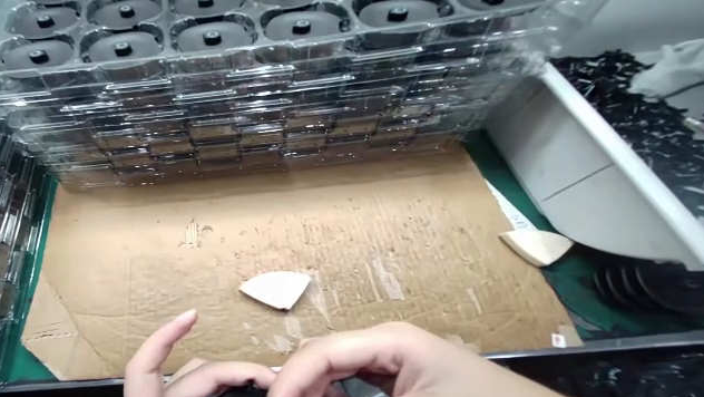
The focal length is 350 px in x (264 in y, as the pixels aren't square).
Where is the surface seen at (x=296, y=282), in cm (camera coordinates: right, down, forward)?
(-5.2, 10.7, 33.0)

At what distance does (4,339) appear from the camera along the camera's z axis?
0.714 ft

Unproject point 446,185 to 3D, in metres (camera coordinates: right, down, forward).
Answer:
(0.095, -0.018, 0.456)

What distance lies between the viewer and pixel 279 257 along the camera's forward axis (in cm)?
35.0

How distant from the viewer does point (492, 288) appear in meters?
0.388

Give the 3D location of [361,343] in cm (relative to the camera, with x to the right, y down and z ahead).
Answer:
(0.4, 8.0, 14.9)

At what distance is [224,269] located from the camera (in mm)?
329

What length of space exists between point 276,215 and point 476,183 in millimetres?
229

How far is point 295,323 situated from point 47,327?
24.2cm

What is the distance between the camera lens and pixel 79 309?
0.265 m

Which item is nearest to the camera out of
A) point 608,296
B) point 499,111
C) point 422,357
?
point 422,357

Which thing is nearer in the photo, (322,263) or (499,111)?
(322,263)

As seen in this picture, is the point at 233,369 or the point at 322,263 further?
the point at 322,263

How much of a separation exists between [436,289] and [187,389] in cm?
27.3

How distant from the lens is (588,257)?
1.365 feet

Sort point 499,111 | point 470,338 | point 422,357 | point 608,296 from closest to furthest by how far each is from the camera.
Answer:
point 422,357
point 470,338
point 608,296
point 499,111

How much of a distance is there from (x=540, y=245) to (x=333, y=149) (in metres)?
0.238

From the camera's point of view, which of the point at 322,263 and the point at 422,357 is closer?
the point at 422,357

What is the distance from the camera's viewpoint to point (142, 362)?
132 millimetres

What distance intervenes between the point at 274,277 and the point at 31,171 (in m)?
0.320

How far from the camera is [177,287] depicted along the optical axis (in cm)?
30.3

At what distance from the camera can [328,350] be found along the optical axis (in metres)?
0.143

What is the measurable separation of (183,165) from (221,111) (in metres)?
0.109
